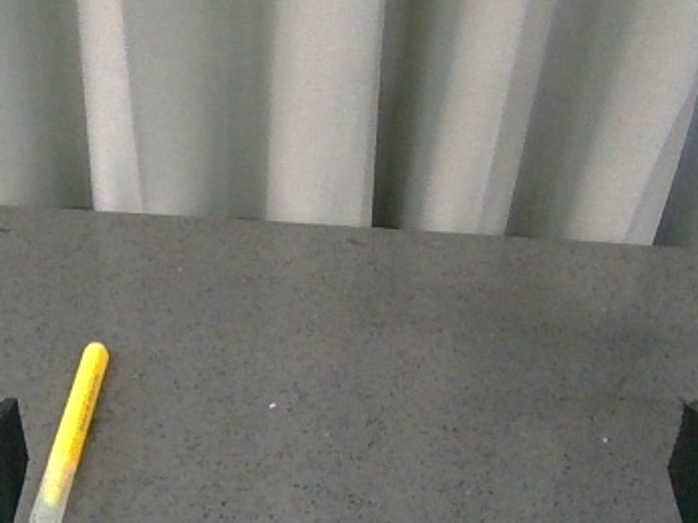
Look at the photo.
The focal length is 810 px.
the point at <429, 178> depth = 26.2 inches
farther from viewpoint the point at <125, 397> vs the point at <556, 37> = The point at <556, 37>
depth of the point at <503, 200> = 26.8 inches
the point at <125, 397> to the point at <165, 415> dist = 1.2 inches
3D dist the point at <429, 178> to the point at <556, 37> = 5.6 inches
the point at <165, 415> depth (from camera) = 18.0 inches
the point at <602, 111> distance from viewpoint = 25.9 inches
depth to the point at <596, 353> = 21.9 inches
